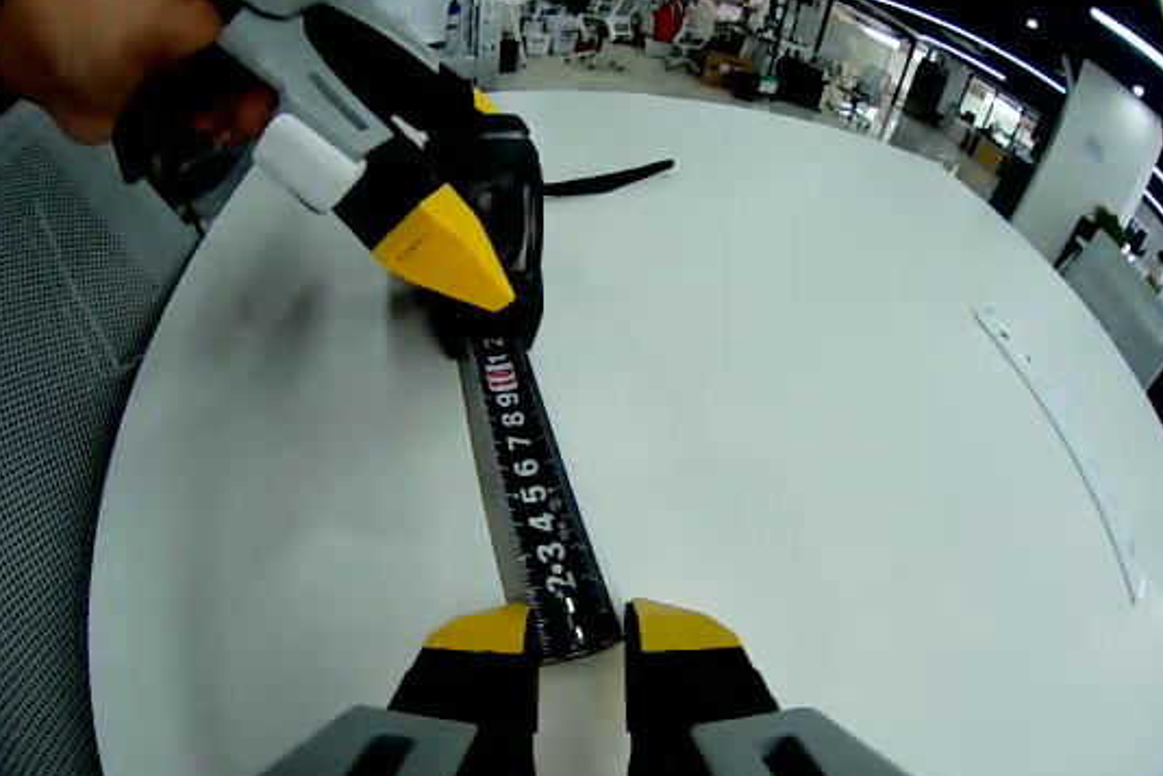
the tape measure width estimate: 2.8 centimetres
depth to the tape measure: 12.0 centimetres
